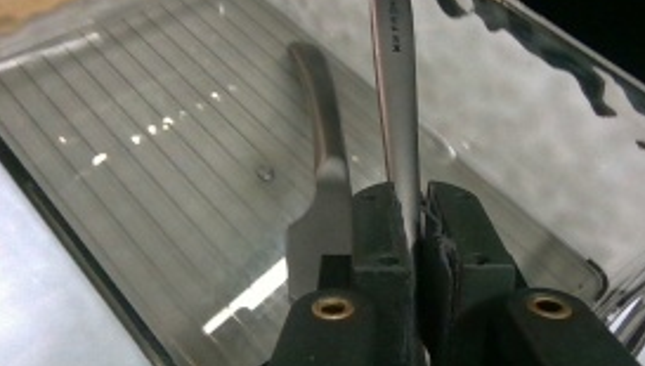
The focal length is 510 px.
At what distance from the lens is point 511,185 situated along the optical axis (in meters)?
0.213

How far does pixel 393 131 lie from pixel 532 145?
10.2 cm

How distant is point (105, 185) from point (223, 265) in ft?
0.192

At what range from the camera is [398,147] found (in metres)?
0.114

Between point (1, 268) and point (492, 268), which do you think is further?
point (1, 268)

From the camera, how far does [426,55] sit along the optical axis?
0.216 metres

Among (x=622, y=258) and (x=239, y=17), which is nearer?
(x=622, y=258)

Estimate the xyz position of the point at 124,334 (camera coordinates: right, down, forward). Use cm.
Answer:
(-6.7, 5.1, 17.6)

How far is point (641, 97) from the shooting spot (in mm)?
153

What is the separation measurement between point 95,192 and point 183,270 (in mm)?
49

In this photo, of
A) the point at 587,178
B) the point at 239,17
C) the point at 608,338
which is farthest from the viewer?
the point at 239,17

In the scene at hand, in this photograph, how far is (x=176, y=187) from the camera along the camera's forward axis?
0.208 meters

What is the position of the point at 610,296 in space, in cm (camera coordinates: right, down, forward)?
(10.7, 4.2, 18.0)

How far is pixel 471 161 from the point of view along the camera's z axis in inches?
8.81

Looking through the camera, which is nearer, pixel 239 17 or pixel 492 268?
pixel 492 268

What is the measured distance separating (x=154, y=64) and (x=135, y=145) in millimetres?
49

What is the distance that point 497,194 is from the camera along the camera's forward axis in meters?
0.217

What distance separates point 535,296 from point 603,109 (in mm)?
120

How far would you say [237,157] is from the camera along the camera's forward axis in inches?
8.64

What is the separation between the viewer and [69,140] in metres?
0.217

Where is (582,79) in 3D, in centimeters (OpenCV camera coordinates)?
(8.6, -3.4, 16.5)

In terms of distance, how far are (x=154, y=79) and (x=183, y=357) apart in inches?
5.15

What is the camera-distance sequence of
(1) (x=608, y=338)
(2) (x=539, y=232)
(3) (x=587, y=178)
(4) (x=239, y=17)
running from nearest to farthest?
(1) (x=608, y=338) → (3) (x=587, y=178) → (2) (x=539, y=232) → (4) (x=239, y=17)
